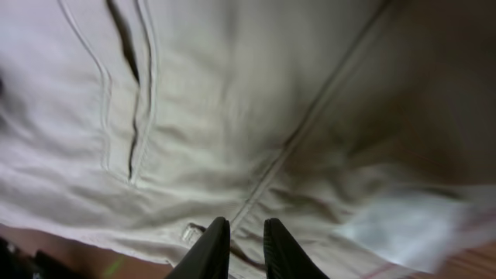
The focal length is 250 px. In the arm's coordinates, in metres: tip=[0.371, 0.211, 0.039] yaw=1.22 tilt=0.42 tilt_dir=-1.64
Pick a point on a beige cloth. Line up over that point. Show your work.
Beige cloth: pixel (249, 132)
Where the gripper would land: (280, 164)
Gap right in the image ≈ -0.019 m
Gap up in the image ≈ 0.013 m
Image right, in the arm's axes = (cos(yaw), sin(yaw)) = (cos(1.22), sin(1.22)) = (0.344, 0.939)
Image up, in the arm's axes = (-sin(yaw), cos(yaw)) = (-0.939, 0.344)
Move = gap right * image right + gap up * image up = -0.019 * (0.344, 0.939) + 0.013 * (-0.939, 0.344) = (-0.019, -0.013) m
Target = tip + move = (0.371, 0.211) + (-0.019, -0.013) = (0.352, 0.198) m
Length of the move = sqrt((-0.019)^2 + (-0.013)^2) = 0.023 m
Already lined up (within 0.02 m)? 0.023 >= 0.02, so no
